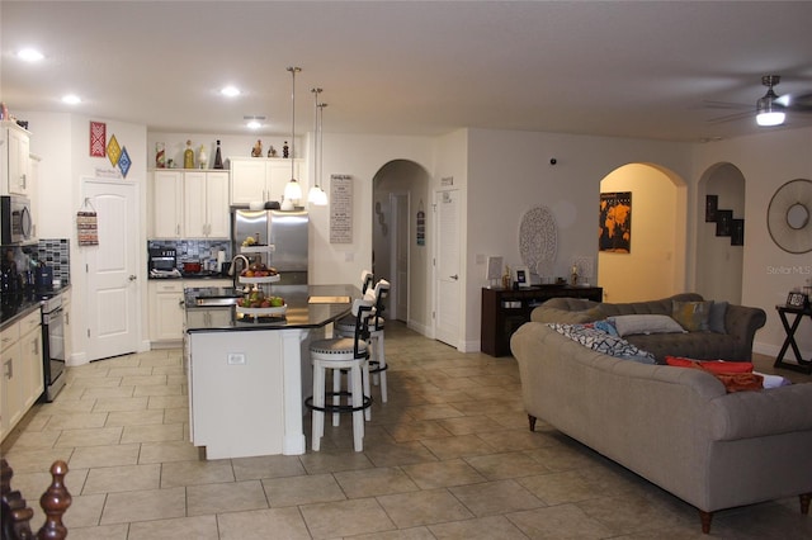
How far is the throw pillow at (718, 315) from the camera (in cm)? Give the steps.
Edges: (719, 301), (716, 332)
Physical size: about 31.6 cm
Apparent size = sqrt((719 - 716)^2 + (332 - 301)^2) = 31 px
Focal length: about 680 px
Depth = focal length * physical size / apparent size = 680 * 31.6 / 31 = 693.2 cm
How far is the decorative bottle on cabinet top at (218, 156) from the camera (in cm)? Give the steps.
Edges: (218, 139), (218, 169)
Physical size: about 38.0 cm
Apparent size = 169 - 139 = 30 px
Depth = focal length * physical size / apparent size = 680 * 38.0 / 30 = 861.3 cm
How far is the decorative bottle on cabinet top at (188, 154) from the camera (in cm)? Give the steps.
Edges: (188, 139), (188, 169)
Physical size: about 37.3 cm
Apparent size = 169 - 139 = 30 px
Depth = focal length * physical size / apparent size = 680 * 37.3 / 30 = 845.5 cm
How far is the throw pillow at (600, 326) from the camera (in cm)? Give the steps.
Edges: (584, 323), (618, 332)
Physical size: about 26.8 cm
Apparent size = sqrt((618 - 584)^2 + (332 - 323)^2) = 35 px
Depth = focal length * physical size / apparent size = 680 * 26.8 / 35 = 520.7 cm
